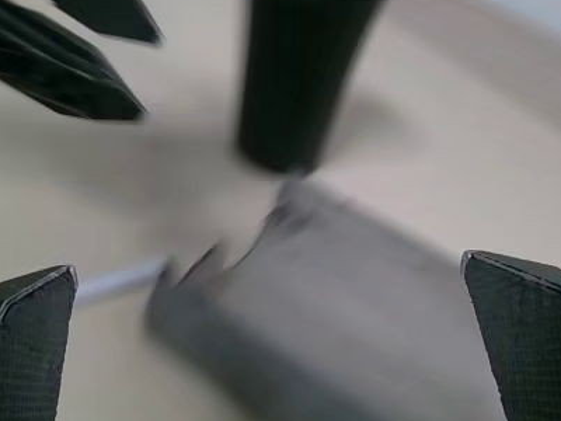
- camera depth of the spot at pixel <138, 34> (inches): 10.0
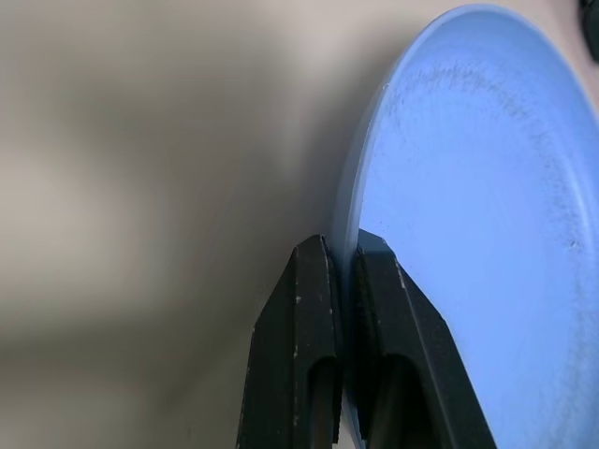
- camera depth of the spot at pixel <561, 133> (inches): 7.4
